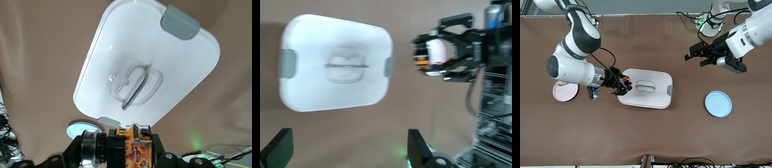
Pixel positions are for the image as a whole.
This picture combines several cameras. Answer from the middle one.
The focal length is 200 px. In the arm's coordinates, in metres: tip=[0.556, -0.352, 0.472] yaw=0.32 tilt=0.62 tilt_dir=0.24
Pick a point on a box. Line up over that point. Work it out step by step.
Box: pixel (310, 84)
Spot straight below the gripper: (261, 71)
Error right in the image ≈ 0.086 m
Error up in the image ≈ -0.023 m
Image right, in the arm's axes = (cos(yaw), sin(yaw)) = (cos(0.32), sin(0.32)) = (0.949, 0.315)
Image up, in the arm's axes = (-sin(yaw), cos(yaw)) = (-0.315, 0.949)
Move = error right × image right + error up × image up = 0.086 × (0.949, 0.315) + (-0.023) × (-0.315, 0.949) = (0.089, 0.005) m
Target = tip + move = (0.556, -0.352) + (0.089, 0.005) = (0.645, -0.347) m
Length of the move = √(0.089² + 0.005²) = 0.089 m
Already lined up (within 0.02 m)? 0.089 ≥ 0.02, so no
